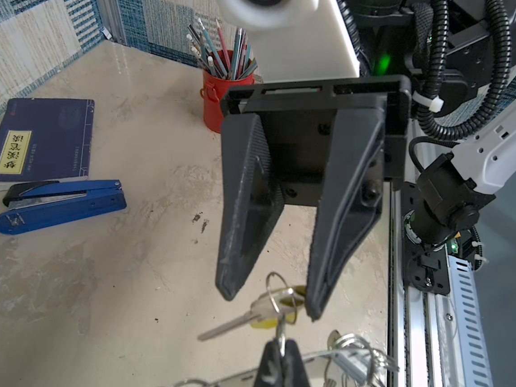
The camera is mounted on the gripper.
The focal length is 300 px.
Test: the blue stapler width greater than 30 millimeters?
yes
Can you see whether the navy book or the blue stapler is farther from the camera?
the navy book
